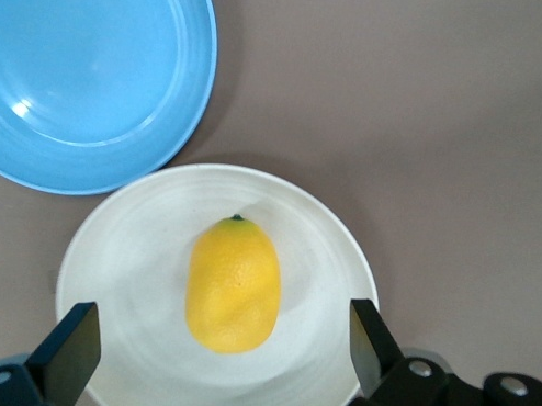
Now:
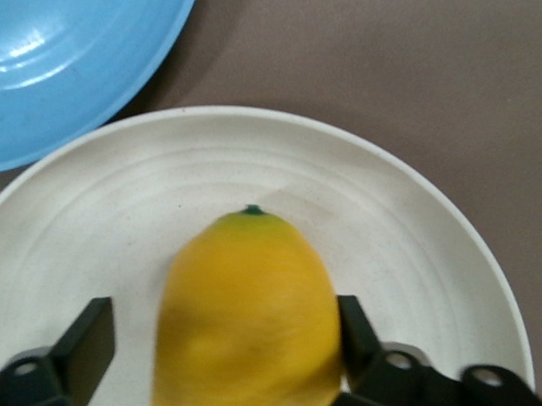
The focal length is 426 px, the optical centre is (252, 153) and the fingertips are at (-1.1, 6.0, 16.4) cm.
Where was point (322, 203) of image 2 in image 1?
[274, 212]
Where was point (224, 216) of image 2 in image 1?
[222, 220]
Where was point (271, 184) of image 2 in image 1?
[246, 200]
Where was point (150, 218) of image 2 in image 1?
[178, 217]
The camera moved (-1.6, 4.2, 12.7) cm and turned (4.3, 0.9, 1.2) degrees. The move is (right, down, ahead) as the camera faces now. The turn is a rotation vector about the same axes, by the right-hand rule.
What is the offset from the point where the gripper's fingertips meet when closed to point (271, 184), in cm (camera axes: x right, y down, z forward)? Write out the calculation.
Same point in image 1: (246, 200)
Lens distortion: small
Corrected for the turn = (246, 200) rotated by (-4.3, -0.9, -1.2) degrees = (241, 233)
Disparity in y = 233 - 184 = 49 px
Pixels from centre = 233 - 153 = 80 px
Depth = (focal length * move down - pixels from centre * move ahead) / disparity = (426 * 4.2 - 80 * 12.7) / 49 = (1789.2 - 1016) / 49 = 773.2 / 49 = 15.8 cm
Right of the camera = (x - centre x) * depth / focal length = (271 - 252) * 15.8 / 426 = 0.7 cm
Down from the camera = (y - centre y) * depth / focal length = (184 - 153) * 15.8 / 426 = 1.1 cm
From the fingertips = (right, down, depth) - fingertips = (0.7, 1.1, 15.8) - (-1.1, 6.0, 16.4) = (1.8, -4.9, -0.6) cm
Between the fingers? no
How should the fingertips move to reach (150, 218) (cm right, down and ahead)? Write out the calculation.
Same point in image 1: (178, 217)
Lens distortion: small
Corrected for the turn = (178, 217) rotated by (-4.3, -0.9, -1.2) degrees = (172, 252)
Disparity in y = 252 - 218 = 34 px
Pixels from centre = 252 - 153 = 99 px
Depth = (focal length * move down - pixels from centre * move ahead) / disparity = (426 * 4.2 - 99 * 12.7) / 34 = (1789.2 - 1257.3) / 34 = 531.9 / 34 = 15.6 cm
Right of the camera = (x - centre x) * depth / focal length = (150 - 252) * 15.6 / 426 = -3.7 cm
Down from the camera = (y - centre y) * depth / focal length = (218 - 153) * 15.6 / 426 = 2.4 cm
From the fingertips = (right, down, depth) - fingertips = (-3.7, 2.4, 15.6) - (-1.1, 6.0, 16.4) = (-2.6, -3.6, -0.8) cm
Between the fingers? no
